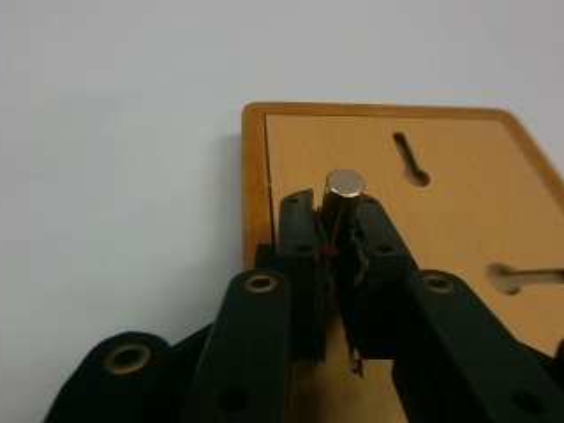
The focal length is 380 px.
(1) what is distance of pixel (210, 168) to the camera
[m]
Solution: about 0.16 meters
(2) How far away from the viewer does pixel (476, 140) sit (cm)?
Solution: about 15 centimeters
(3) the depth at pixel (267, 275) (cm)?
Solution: about 7 centimeters
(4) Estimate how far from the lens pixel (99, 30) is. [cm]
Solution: about 23 centimeters
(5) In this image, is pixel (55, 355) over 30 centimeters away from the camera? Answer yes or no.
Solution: no
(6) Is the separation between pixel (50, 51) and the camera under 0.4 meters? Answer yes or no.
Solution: yes
